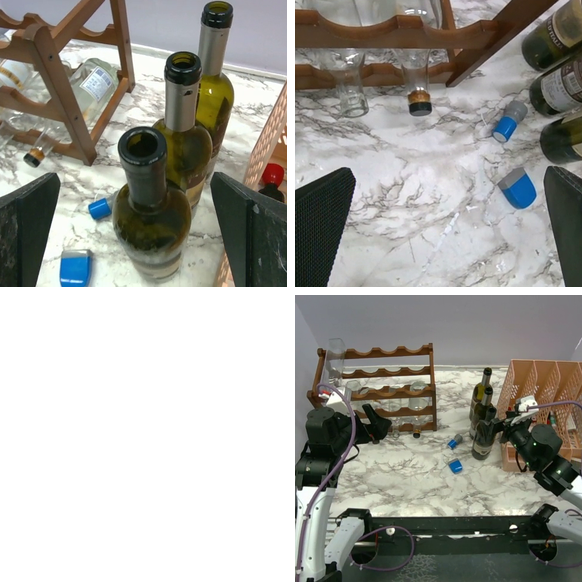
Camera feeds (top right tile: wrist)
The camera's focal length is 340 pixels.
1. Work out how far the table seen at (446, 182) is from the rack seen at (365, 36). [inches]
9.0 inches
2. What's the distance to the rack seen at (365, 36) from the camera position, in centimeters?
32.1 centimeters
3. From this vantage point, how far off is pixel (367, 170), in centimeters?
42.8 centimeters
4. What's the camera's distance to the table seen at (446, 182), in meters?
0.466 meters
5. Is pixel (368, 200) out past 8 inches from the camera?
yes
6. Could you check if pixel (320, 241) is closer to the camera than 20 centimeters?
yes
